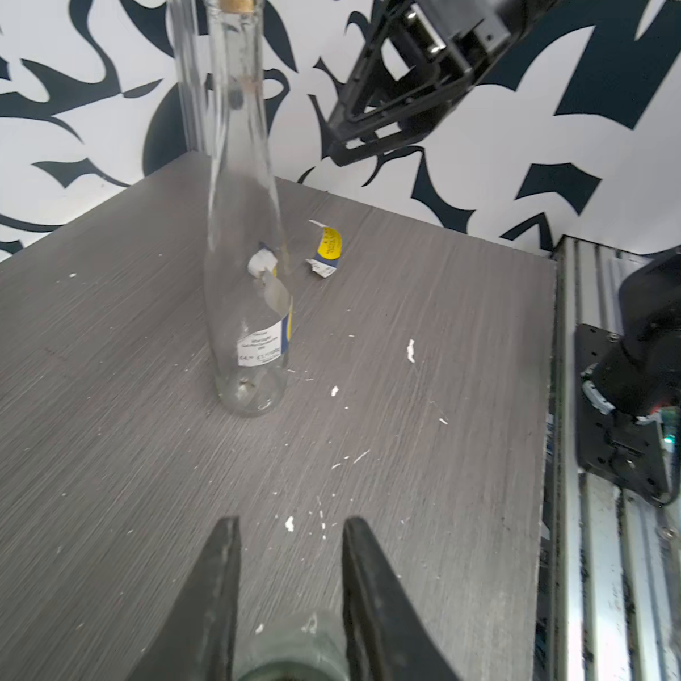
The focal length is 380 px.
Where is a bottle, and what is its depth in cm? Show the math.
Pixel: (247, 263)
Endpoints: (208, 208), (278, 205)
Apparent size = √((278 - 208)² + (208 - 205)²) = 70 px
Actual size ≈ 4.8 cm
Distance = focal length · actual size / apparent size = 380 · 4.8 / 70 = 26.1 cm
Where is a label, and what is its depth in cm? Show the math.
Pixel: (261, 346)
Endpoints: (238, 358), (289, 333)
Apparent size = √((289 - 238)² + (358 - 333)²) = 57 px
Actual size ≈ 4.9 cm
Distance = focal length · actual size / apparent size = 380 · 4.9 / 57 = 32.7 cm
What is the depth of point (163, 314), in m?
0.484
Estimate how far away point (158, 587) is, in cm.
28.9
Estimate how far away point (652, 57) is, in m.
0.464
